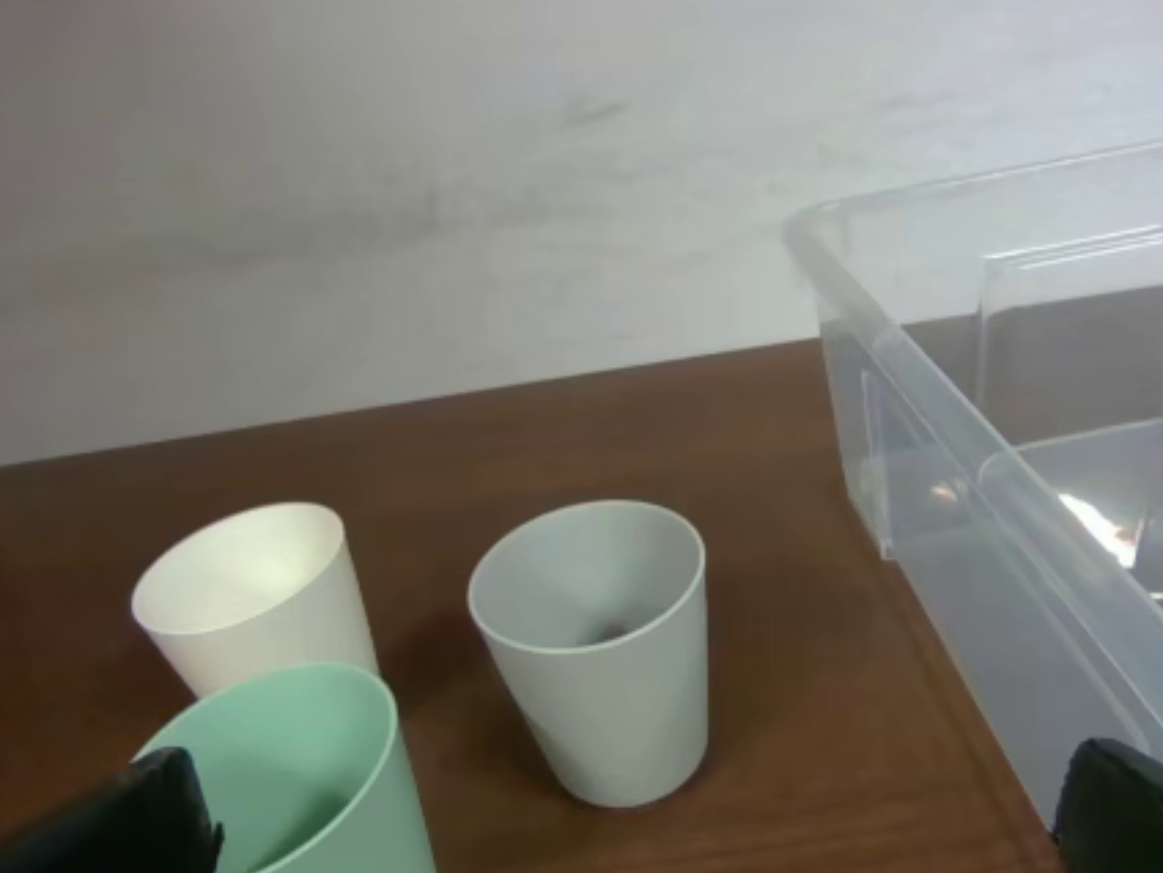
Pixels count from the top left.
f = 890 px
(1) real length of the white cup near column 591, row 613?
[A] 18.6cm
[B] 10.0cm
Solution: [B]
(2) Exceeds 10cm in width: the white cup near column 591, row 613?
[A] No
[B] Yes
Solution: [A]
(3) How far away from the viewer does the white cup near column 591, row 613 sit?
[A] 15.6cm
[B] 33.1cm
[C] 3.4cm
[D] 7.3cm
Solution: [B]
